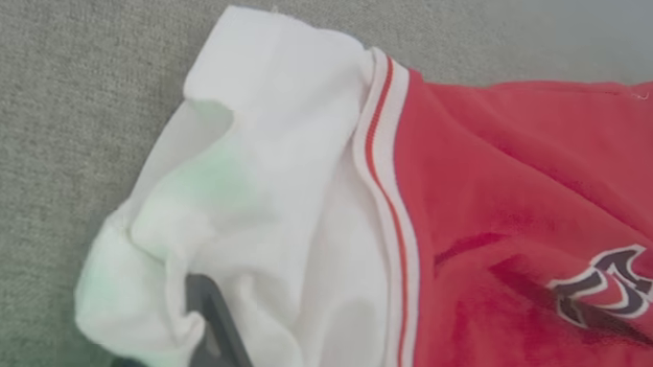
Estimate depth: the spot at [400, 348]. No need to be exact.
13 cm
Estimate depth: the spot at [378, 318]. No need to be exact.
13 cm
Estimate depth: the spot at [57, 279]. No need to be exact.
10 cm
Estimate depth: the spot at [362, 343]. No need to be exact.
13 cm
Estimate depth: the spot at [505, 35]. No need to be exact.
29 cm
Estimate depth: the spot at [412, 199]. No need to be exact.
16 cm
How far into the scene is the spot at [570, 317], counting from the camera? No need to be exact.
19 cm
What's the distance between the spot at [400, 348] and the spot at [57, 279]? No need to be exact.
9 cm
